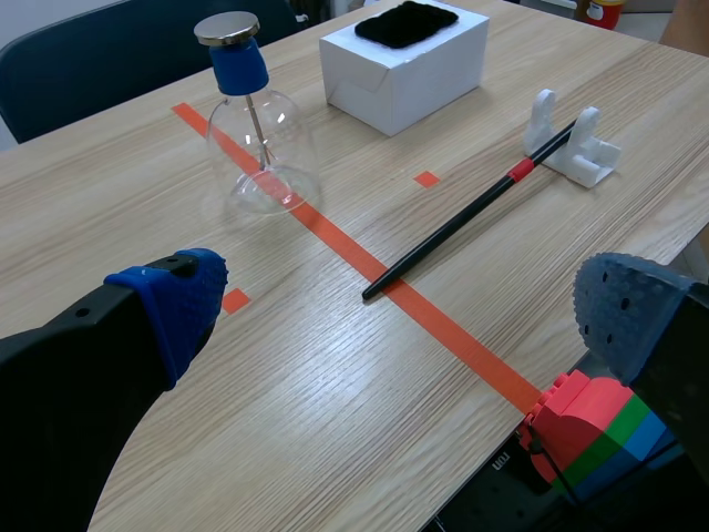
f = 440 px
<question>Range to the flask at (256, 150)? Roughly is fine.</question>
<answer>It's about 0.36 meters away.</answer>
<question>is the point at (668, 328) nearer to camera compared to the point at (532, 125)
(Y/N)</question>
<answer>Y</answer>
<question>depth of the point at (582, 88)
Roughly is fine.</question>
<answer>Roughly 0.52 meters from the viewpoint.</answer>
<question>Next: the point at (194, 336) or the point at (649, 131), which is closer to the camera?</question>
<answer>The point at (194, 336) is closer to the camera.</answer>
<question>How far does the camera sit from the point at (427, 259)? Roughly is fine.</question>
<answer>Looks like 0.36 meters.</answer>
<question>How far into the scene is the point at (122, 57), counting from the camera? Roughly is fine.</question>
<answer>Looks like 0.58 meters.</answer>
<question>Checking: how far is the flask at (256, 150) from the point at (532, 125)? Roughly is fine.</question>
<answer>The distance is about 0.27 meters.</answer>
